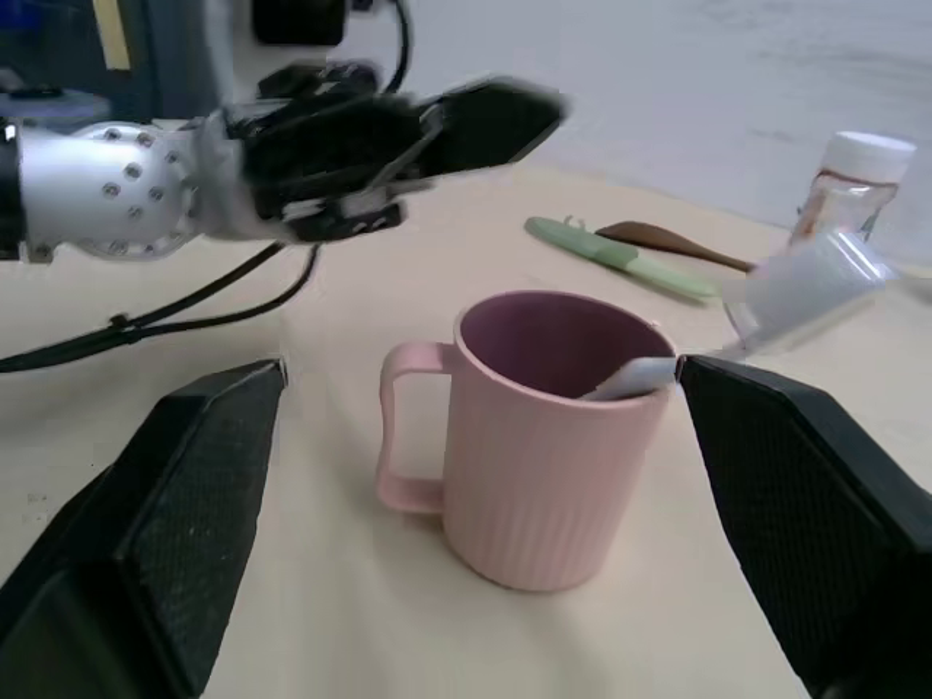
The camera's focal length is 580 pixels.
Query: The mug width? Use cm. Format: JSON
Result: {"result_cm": 9.7}
